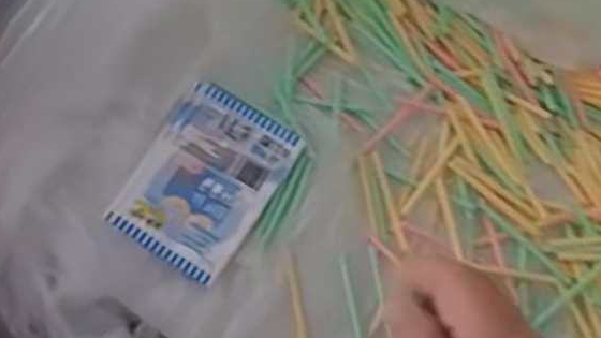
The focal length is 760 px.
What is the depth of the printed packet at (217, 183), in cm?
44.6
